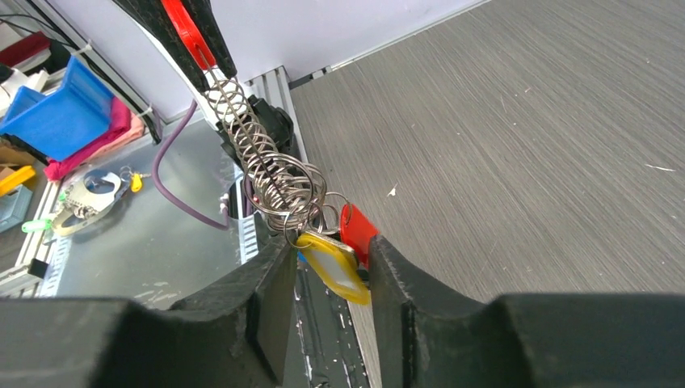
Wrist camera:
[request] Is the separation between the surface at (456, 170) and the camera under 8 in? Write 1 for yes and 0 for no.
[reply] 0
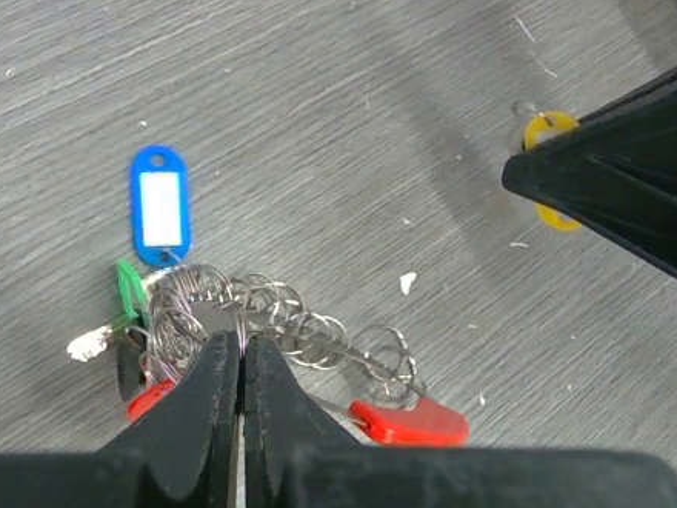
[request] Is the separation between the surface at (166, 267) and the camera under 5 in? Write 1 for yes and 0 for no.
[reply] 0
